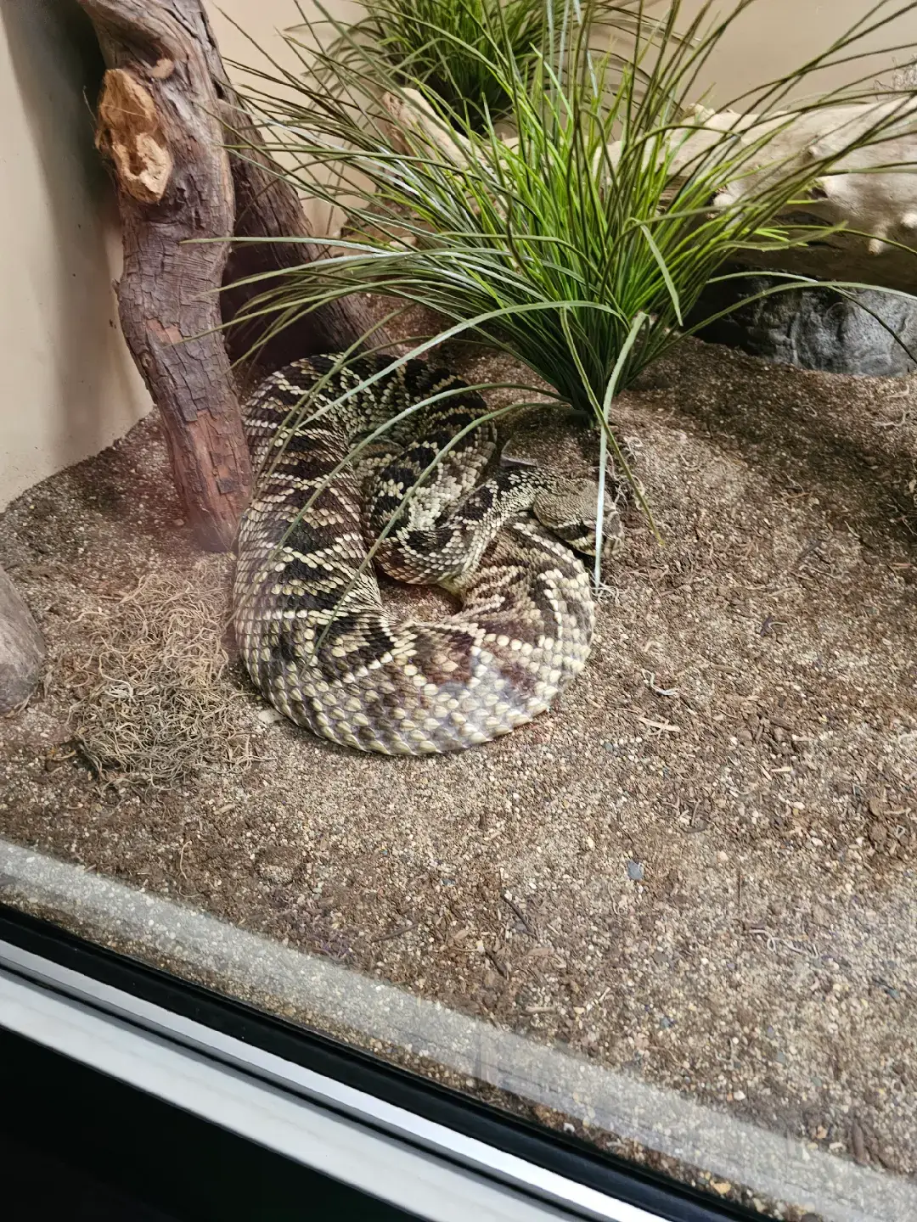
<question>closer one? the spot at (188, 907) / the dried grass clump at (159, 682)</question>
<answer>the spot at (188, 907)</answer>
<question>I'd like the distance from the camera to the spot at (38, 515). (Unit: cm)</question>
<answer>81.1 centimetres</answer>
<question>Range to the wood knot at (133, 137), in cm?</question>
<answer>75.7 centimetres</answer>
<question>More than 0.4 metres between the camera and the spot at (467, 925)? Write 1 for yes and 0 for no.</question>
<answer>1</answer>
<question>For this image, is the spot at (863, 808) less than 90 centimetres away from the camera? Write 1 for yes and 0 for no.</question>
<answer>1</answer>
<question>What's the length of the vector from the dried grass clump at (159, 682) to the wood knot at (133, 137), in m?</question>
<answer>0.400 metres</answer>
